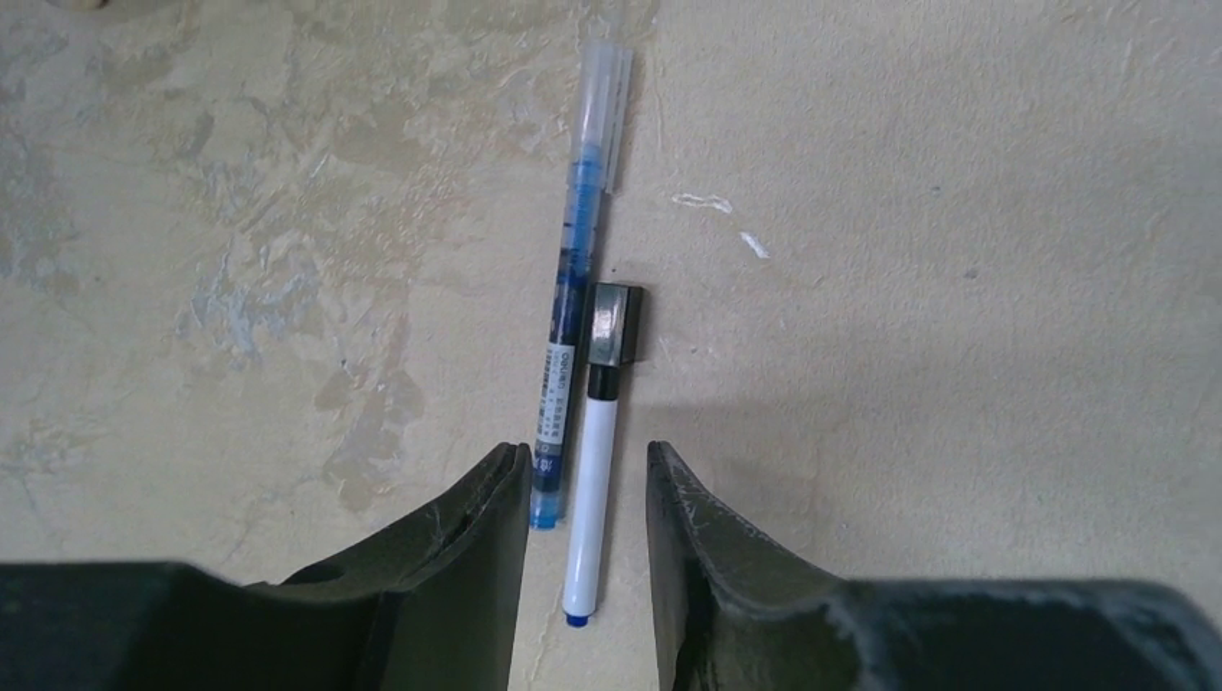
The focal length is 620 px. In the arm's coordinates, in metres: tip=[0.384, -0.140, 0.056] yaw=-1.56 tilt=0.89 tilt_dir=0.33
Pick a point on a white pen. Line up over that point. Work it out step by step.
White pen: pixel (617, 298)
Where the gripper would land: (640, 432)
Error right in the image ≈ -0.003 m
Error up in the image ≈ 0.039 m
Image right, in the arm's axes = (cos(yaw), sin(yaw)) = (cos(-1.56), sin(-1.56)) = (0.011, -1.000)
Image up, in the arm's axes = (-sin(yaw), cos(yaw)) = (1.000, 0.011)
Move = error right × image right + error up × image up = -0.003 × (0.011, -1.000) + 0.039 × (1.000, 0.011) = (0.039, 0.003) m
New position = tip + move = (0.384, -0.140) + (0.039, 0.003) = (0.423, -0.137) m
Length of the move = √(0.039² + 0.003²) = 0.039 m
Lined up already (within 0.02 m)? 0.039 ≥ 0.02, so no
